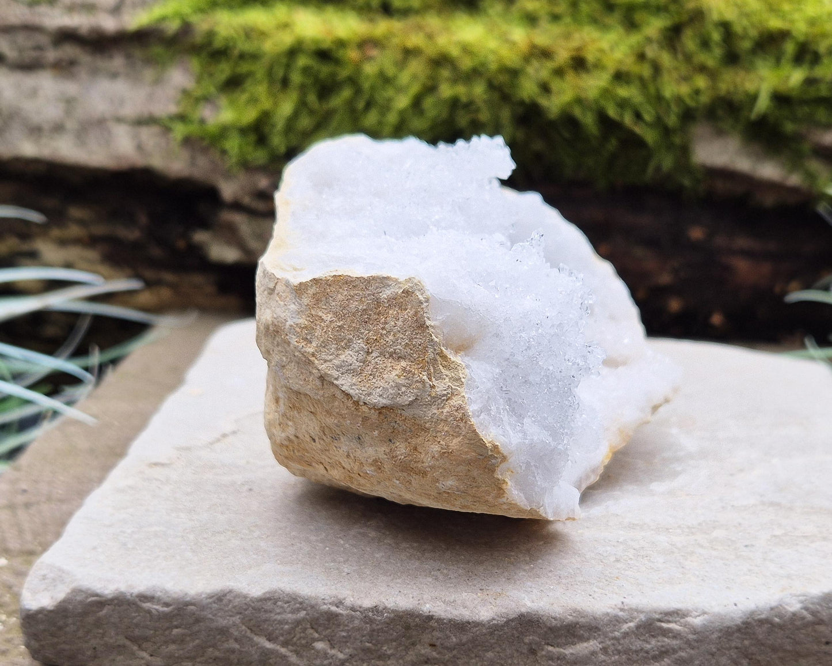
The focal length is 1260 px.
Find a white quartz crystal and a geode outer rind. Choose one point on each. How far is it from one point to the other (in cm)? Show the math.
White quartz crystal: pixel (478, 316), depth ≈ 20.8 cm
Geode outer rind: pixel (372, 393), depth ≈ 20.7 cm
Offset across the image ≈ 2.1 cm
Depth offset = 20.8 - 20.7 = 0.1 cm
Total distance = √(offset across the image² + depth offset²) = √(2.1² + 0.1²) = 2.1 cm
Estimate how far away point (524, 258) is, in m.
0.218
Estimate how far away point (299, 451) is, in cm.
22.6
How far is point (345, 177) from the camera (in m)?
0.242
